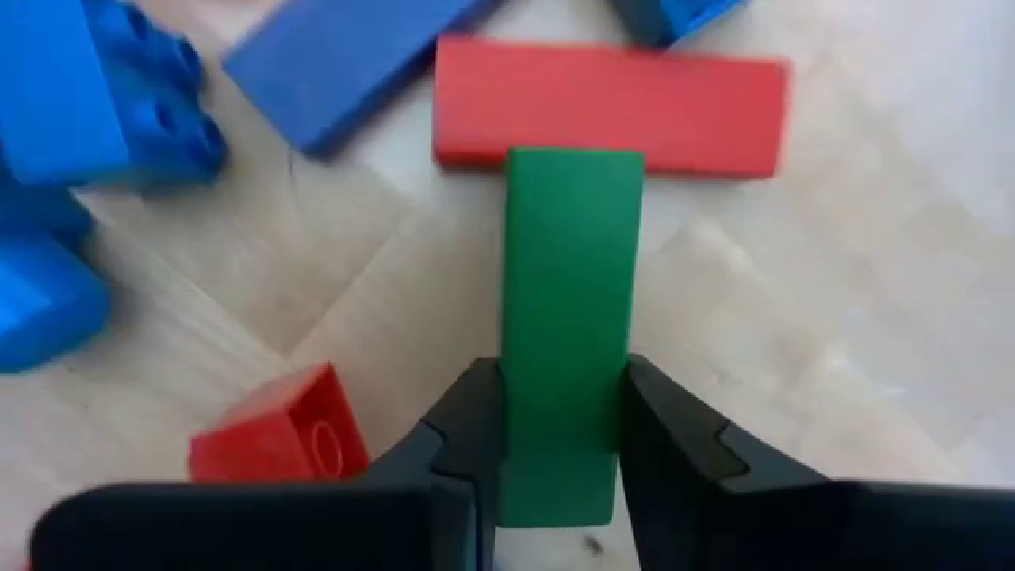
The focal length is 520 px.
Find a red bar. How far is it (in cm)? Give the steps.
Position in the image: (611, 103)
Edges: (433, 100), (786, 115)
Size in pixels = √((786 - 433)² + (115 - 100)²) = 353 px
True size ≈ 7.4 cm
Depth = focal length × true size / size in pixels = 520 × 7.4 / 353 = 10.9 cm
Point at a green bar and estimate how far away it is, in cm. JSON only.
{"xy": [573, 302], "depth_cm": 9.3}
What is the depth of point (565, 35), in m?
0.118
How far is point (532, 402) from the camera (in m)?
0.095
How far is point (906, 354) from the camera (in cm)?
13.3
